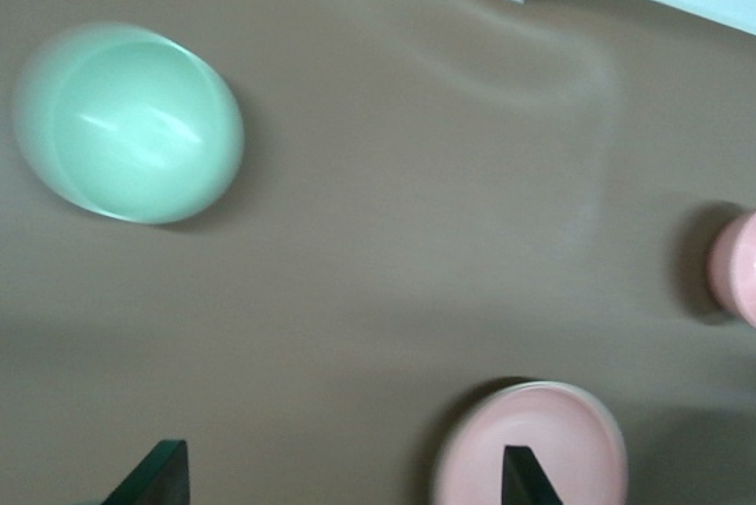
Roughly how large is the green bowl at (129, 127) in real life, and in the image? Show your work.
Physical size ≈ 18.5 cm
Edges: (17, 86), (239, 160)
Apparent size = √((239 − 17)² + (160 − 86)²) = 234 px
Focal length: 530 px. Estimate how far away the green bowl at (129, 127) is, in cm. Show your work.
Distance = focal length × physical size ÷ apparent size = 530 × 18.5 ÷ 234 = 41.9 cm
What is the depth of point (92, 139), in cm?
40.3
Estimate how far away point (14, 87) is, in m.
0.407
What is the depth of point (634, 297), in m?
0.551
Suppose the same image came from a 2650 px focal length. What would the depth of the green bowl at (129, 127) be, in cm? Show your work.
Distance = focal length × physical size ÷ apparent size = 2650 × 18.5 ÷ 234 = 209.5 cm
